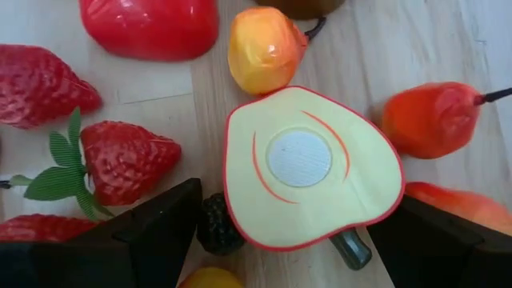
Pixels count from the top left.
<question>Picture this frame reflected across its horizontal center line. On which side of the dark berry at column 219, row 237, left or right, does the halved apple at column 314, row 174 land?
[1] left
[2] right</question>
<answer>[2]</answer>
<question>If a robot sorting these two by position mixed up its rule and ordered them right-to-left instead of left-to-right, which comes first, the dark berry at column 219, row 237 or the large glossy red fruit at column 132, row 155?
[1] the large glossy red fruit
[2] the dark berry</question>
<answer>[2]</answer>
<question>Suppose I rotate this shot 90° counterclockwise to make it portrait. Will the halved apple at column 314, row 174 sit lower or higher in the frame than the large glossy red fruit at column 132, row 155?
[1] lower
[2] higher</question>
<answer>[2]</answer>
